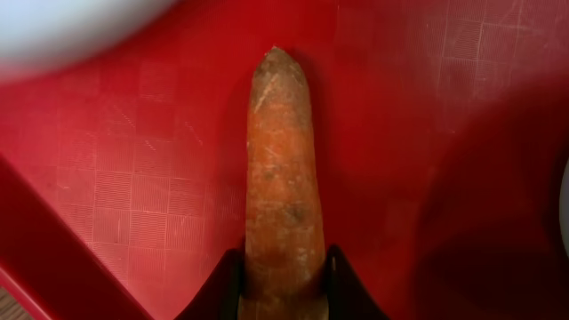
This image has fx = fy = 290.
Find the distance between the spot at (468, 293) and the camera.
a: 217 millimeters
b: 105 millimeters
b: 105 millimeters
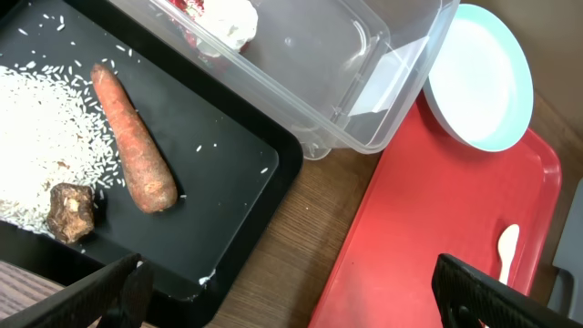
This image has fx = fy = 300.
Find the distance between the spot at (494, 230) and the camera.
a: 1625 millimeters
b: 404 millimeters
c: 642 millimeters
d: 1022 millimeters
b: 404 millimeters
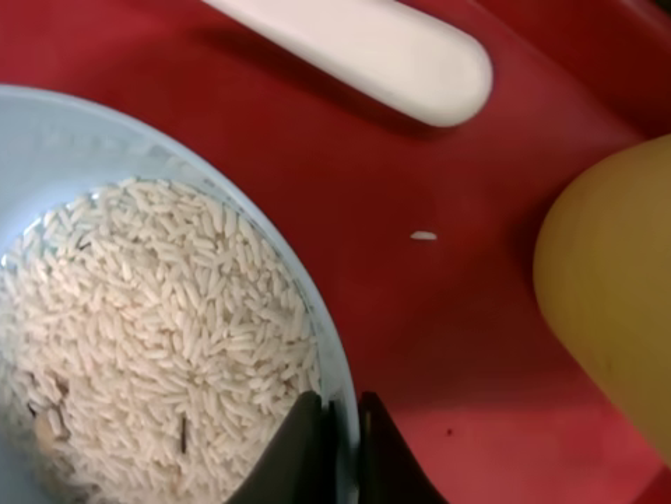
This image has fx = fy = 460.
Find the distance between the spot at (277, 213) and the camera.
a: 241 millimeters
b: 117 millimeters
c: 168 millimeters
b: 117 millimeters
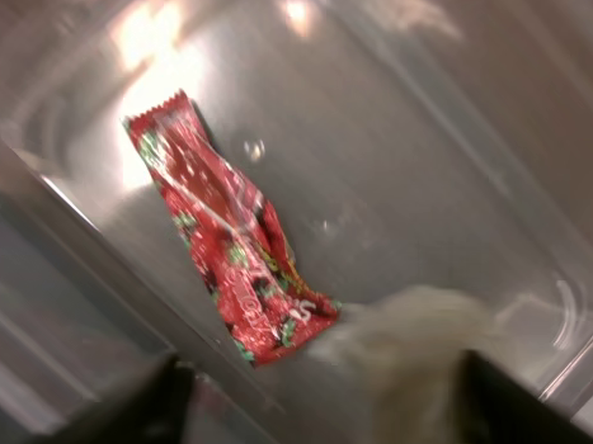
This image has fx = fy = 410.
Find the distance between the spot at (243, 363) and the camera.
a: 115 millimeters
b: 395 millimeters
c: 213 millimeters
c: 213 millimeters
